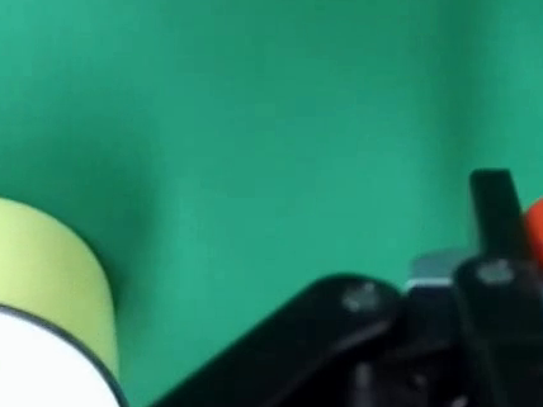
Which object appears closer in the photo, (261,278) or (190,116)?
(190,116)

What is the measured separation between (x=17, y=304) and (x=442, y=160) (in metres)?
0.159

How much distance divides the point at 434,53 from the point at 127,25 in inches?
4.05

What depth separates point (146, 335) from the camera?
13.29 inches

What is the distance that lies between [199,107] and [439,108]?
8.4 centimetres

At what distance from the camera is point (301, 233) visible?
333 mm

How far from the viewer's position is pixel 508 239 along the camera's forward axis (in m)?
0.139

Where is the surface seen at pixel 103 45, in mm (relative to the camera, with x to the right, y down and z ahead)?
(-52, -50, 298)

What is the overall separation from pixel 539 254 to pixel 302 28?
17.6cm

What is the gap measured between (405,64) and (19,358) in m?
0.156

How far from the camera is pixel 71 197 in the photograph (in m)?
0.314

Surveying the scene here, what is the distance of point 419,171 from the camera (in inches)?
13.08

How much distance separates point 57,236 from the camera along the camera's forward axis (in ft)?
0.973

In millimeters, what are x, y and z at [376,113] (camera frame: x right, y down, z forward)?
(37, -31, 321)

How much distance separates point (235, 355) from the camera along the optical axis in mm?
112

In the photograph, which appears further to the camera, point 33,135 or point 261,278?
point 261,278

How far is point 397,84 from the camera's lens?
12.52 inches

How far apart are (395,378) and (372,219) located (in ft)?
0.717

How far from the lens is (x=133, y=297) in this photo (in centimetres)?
33.2

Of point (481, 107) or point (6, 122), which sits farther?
point (481, 107)

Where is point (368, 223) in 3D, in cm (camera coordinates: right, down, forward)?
(3.5, 0.7, 33.7)
